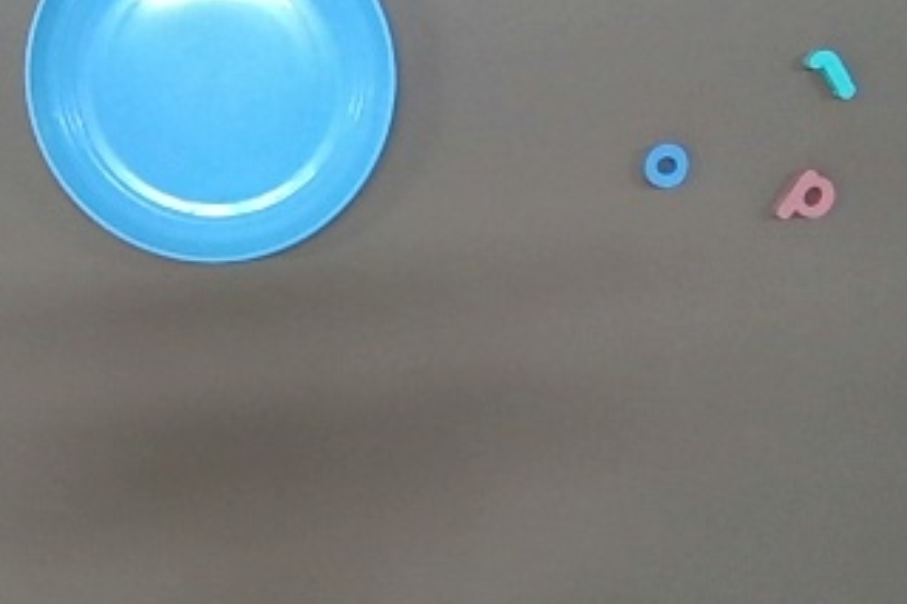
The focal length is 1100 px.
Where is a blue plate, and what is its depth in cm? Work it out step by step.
Location: (213, 75)
Edge pixels: (26, 77), (395, 77)
Size in pixels = 395 - 26 = 369 px
Actual size: about 19.7 cm
Depth = focal length * actual size / size in pixels = 1100 * 19.7 / 369 = 58.7 cm
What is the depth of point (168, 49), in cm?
60.2
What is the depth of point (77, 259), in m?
0.629
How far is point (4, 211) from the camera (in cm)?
62.3
